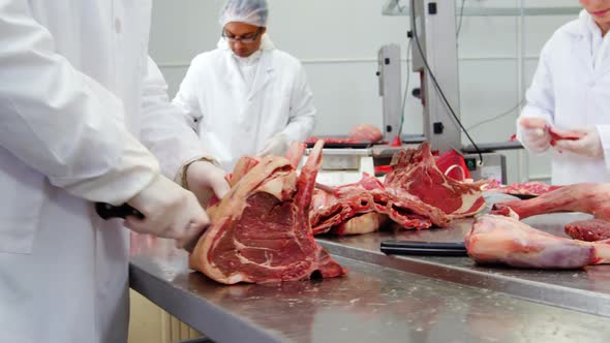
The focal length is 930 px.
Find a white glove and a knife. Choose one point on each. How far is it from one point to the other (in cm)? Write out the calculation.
White glove: pixel (168, 212), depth ≈ 146.4 cm
Knife: pixel (131, 211), depth ≈ 147.3 cm
Offset across the image ≈ 5.9 cm
Depth offset = 147.3 − 146.4 = 0.9 cm
Total distance = √(offset across the image² + depth offset²) = √(5.9² + 0.9²) = 6.0 cm
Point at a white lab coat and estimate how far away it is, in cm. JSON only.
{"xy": [244, 103], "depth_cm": 397.2}
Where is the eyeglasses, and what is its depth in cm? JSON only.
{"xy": [242, 38], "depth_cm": 376.9}
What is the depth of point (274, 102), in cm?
405.0
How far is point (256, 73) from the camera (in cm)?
399.4
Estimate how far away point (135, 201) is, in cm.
144.9
